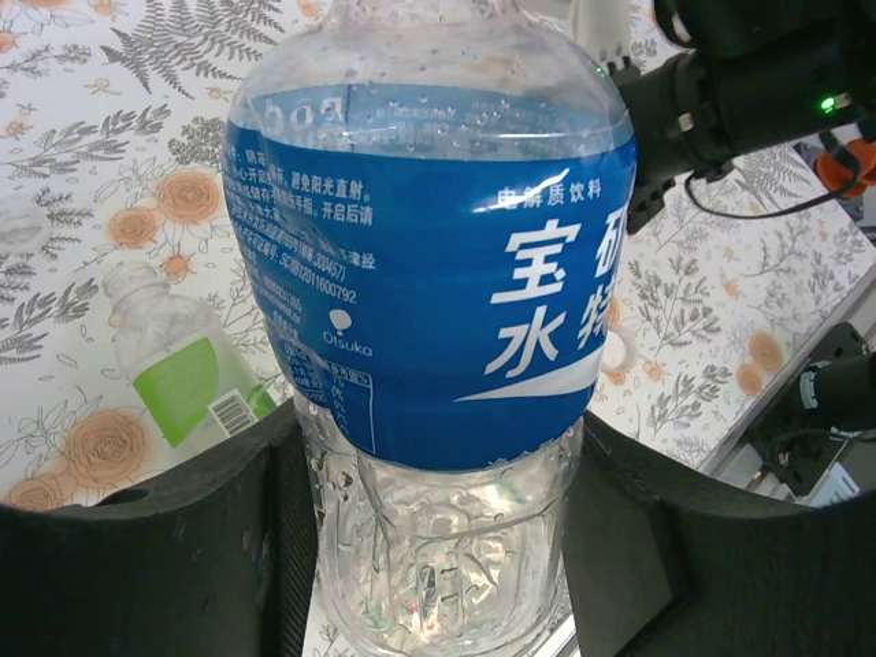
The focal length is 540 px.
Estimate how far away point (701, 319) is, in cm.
48.2
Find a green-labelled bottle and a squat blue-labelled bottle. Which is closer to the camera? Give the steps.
Green-labelled bottle: pixel (185, 377), depth ≈ 27.4 cm
Squat blue-labelled bottle: pixel (438, 274), depth ≈ 6.3 cm
Depths: 6.3 < 27.4
Closer to the camera: squat blue-labelled bottle
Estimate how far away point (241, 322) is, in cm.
35.0
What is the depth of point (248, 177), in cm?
7.2
